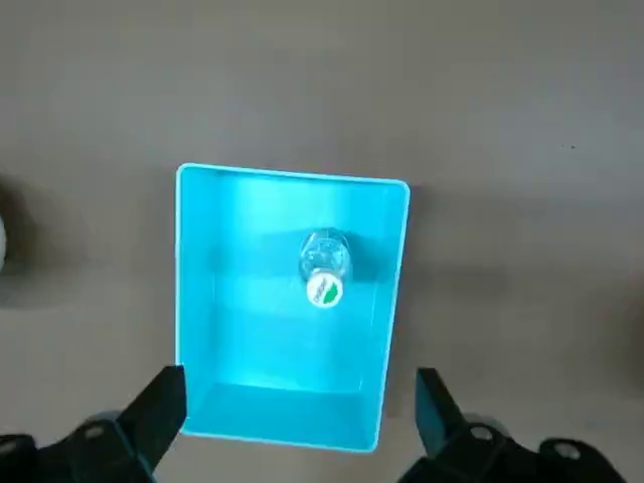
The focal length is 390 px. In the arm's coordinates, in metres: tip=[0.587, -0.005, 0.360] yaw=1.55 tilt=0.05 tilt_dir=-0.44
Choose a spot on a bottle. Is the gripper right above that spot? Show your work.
Bottle: pixel (325, 257)
Where the gripper would land: (325, 252)
Gap right in the picture ≈ 0.000 m
Gap up in the picture ≈ -0.003 m
Picture right, in the arm's axes = (cos(yaw), sin(yaw)) = (cos(1.55), sin(1.55)) = (0.021, 1.000)
Picture up, in the arm's axes = (-sin(yaw), cos(yaw)) = (-1.000, 0.021)
Move = gap right × picture right + gap up × picture up = 0.000 × (0.021, 1.000) + (-0.003) × (-1.000, 0.021) = (0.003, 0.000) m
New position = tip + move = (0.587, -0.005) + (0.003, 0.000) = (0.590, -0.005) m
Distance to move = √(0.003² + 0.000²) = 0.003 m
Lined up (within 0.02 m)? 0.003 < 0.02, so yes
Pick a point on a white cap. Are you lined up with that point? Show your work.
White cap: pixel (325, 289)
Where the gripper would land: (325, 252)
Gap right in the picture ≈ 0.002 m
Gap up in the picture ≈ -0.020 m
Picture right, in the arm's axes = (cos(yaw), sin(yaw)) = (cos(1.55), sin(1.55)) = (0.021, 1.000)
Picture up, in the arm's axes = (-sin(yaw), cos(yaw)) = (-1.000, 0.021)
Move = gap right × picture right + gap up × picture up = 0.002 × (0.021, 1.000) + (-0.020) × (-1.000, 0.021) = (0.020, 0.002) m
New position = tip + move = (0.587, -0.005) + (0.020, 0.002) = (0.607, -0.003) m
Distance to move = √(0.020² + 0.002²) = 0.02010 m
Lined up (within 0.02 m)? 0.02010 ≥ 0.02, so no
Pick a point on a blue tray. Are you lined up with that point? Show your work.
Blue tray: pixel (283, 369)
Where the gripper would land: (325, 252)
Gap right in the picture ≈ -0.066 m
Gap up in the picture ≈ -0.192 m
Picture right, in the arm's axes = (cos(yaw), sin(yaw)) = (cos(1.55), sin(1.55)) = (0.021, 1.000)
Picture up, in the arm's axes = (-sin(yaw), cos(yaw)) = (-1.000, 0.021)
Move = gap right × picture right + gap up × picture up = -0.066 × (0.021, 1.000) + (-0.192) × (-1.000, 0.021) = (0.191, -0.070) m
New position = tip + move = (0.587, -0.005) + (0.191, -0.070) = (0.778, -0.075) m
Distance to move = √(0.191² + (-0.070)²) = 0.203 m
Lined up (within 0.02 m)? 0.203 ≥ 0.02, so no
